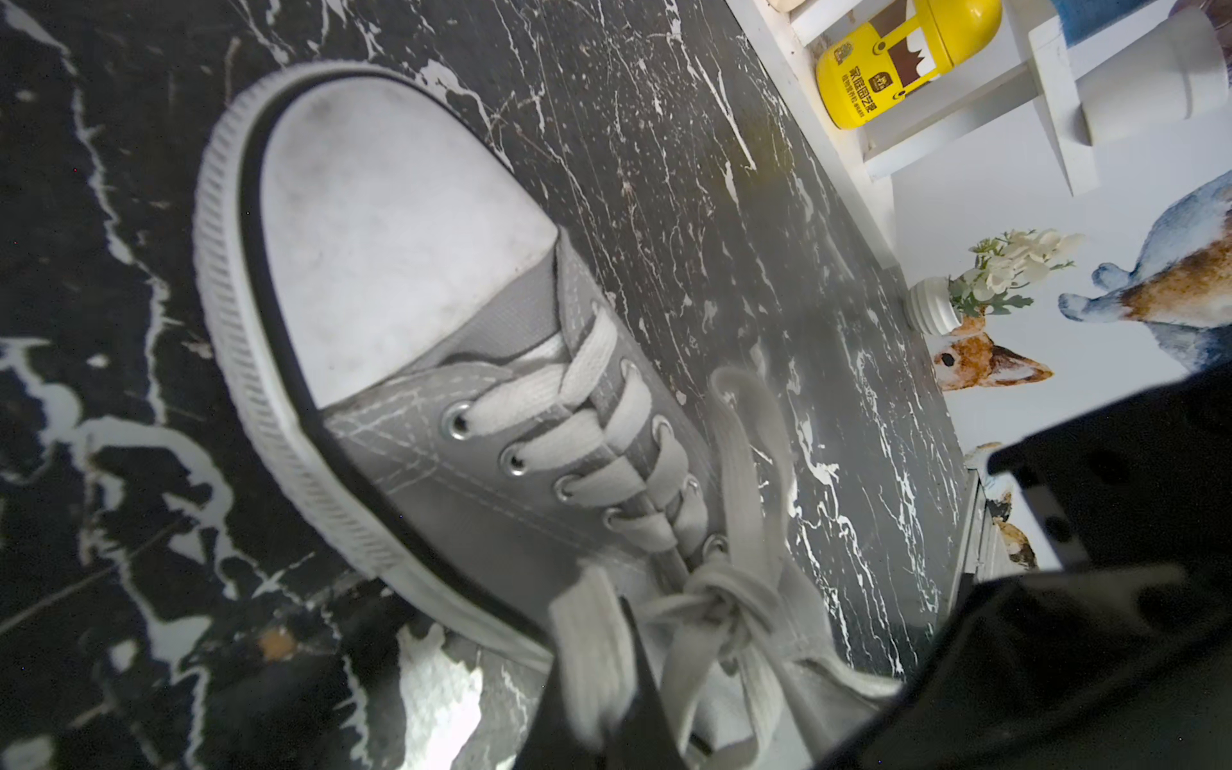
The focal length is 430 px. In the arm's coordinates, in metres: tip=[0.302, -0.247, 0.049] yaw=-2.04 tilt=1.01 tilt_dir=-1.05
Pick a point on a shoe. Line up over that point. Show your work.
Shoe: at (468, 428)
Spot straight below the gripper: (553, 607)
Gap right in the picture ≈ -0.033 m
Gap up in the picture ≈ 0.036 m
Picture right, in the arm's axes = (cos(yaw), sin(yaw)) = (cos(-2.04), sin(-2.04)) = (-0.452, -0.892)
Picture up, in the arm's axes = (-sin(yaw), cos(yaw)) = (0.892, -0.452)
Move = gap right × picture right + gap up × picture up = -0.033 × (-0.452, -0.892) + 0.036 × (0.892, -0.452) = (0.047, 0.013) m
Goal = tip + move = (0.302, -0.247) + (0.047, 0.013) = (0.349, -0.234) m
Length of the move = √(0.047² + 0.013²) = 0.049 m
Lined up before moving (within 0.02 m)? 0.049 ≥ 0.02, so no
